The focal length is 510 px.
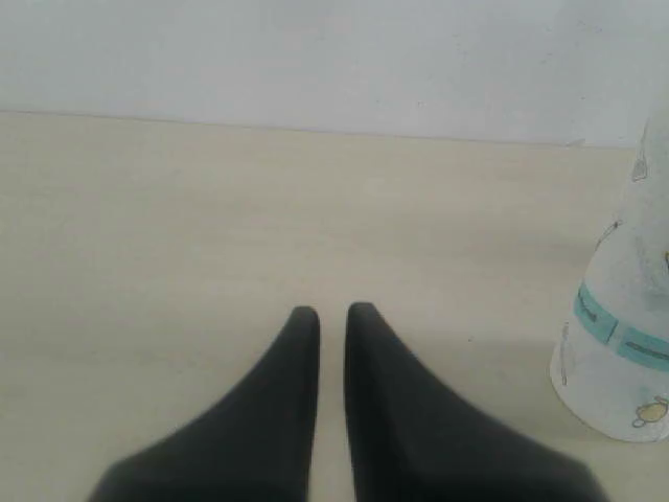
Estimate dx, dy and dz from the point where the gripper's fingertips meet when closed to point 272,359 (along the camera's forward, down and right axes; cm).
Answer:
(-3.1, -0.9, -1.2)

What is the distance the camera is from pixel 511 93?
65.9 cm

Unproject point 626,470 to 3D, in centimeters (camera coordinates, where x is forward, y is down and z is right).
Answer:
(30.0, 14.0, 17.0)

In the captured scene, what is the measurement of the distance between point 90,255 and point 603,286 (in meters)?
0.39

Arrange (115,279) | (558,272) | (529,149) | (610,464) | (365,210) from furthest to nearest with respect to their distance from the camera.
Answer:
(529,149) → (365,210) → (558,272) → (115,279) → (610,464)

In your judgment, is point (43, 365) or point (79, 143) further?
point (79, 143)

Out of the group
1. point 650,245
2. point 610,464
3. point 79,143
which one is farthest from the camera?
point 79,143

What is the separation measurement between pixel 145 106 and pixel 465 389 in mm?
552

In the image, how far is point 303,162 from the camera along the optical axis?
609mm

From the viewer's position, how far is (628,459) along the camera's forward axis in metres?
0.31

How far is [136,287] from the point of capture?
0.41m

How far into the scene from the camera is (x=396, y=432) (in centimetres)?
6.5

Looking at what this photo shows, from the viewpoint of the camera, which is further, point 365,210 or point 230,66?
point 230,66

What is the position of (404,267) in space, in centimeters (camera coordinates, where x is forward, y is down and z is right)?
(44.9, 3.4, 6.3)

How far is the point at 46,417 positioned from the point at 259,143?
0.41 meters

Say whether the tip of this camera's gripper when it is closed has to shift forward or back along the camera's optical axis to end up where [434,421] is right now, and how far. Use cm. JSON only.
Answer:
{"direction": "back", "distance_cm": 5.1}

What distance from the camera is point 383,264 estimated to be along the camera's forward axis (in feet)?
1.48

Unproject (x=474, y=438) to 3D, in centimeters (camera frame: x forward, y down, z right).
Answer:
(6.4, 2.6, 1.7)

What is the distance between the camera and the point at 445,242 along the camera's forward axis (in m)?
0.48

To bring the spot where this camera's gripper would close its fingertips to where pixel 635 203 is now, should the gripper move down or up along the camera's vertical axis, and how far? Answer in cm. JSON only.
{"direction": "up", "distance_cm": 4.4}

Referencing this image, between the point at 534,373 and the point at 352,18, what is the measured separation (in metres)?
0.45

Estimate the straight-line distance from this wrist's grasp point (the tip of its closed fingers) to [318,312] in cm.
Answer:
27.7

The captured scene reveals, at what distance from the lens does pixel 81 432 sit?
0.30 meters

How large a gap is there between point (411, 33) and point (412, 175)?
0.17 m

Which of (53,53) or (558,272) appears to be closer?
(558,272)

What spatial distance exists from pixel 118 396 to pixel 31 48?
0.53 m

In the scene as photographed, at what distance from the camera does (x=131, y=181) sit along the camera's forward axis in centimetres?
54.8
